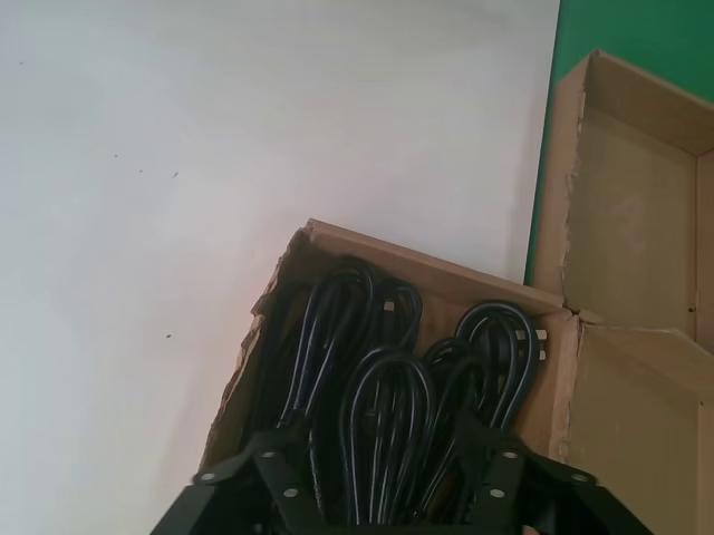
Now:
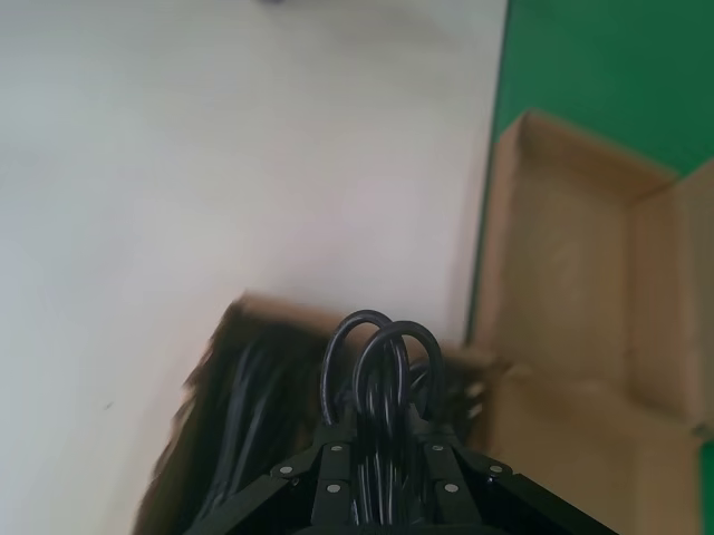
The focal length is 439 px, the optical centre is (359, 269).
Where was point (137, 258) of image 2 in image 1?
[194, 189]
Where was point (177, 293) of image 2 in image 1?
[235, 226]
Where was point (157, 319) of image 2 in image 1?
[215, 251]
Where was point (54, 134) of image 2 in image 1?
[107, 59]
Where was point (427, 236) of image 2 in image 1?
[486, 181]
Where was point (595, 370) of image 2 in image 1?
[656, 325]
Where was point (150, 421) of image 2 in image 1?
[210, 353]
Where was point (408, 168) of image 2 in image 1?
[466, 110]
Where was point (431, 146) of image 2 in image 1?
[489, 88]
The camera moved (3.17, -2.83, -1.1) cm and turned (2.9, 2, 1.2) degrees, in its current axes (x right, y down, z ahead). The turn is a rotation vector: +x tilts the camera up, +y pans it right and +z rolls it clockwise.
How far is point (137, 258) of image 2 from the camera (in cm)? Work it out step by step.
Same point in image 1: (194, 189)
Lens distortion: small
With the camera's turn undone = (194, 189) rotated by (-2.9, -2, -1.2) degrees = (176, 214)
Parallax in y = 214 - 258 = -44 px
Pixels from centre = 214 - 269 = -55 px
Depth = (focal length · move down - pixels from centre · move ahead) / parallax = (439 · (-2.83) - (-55) · (-1.1)) / (-44) = (-1242.37 - 60.5) / (-44) = -1302.87 / (-44) = 29.6 cm
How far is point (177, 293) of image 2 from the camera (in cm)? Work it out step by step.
Same point in image 1: (235, 226)
Lens distortion: small
With the camera's turn undone = (235, 226) rotated by (-2.9, -2, -1.2) degrees = (218, 251)
Parallax in y = 251 - 293 = -42 px
Pixels from centre = 251 - 269 = -18 px
Depth = (focal length · move down - pixels from centre · move ahead) / parallax = (439 · (-2.83) - (-18) · (-1.1)) / (-42) = (-1242.37 - 19.8) / (-42) = -1262.17 / (-42) = 30.1 cm
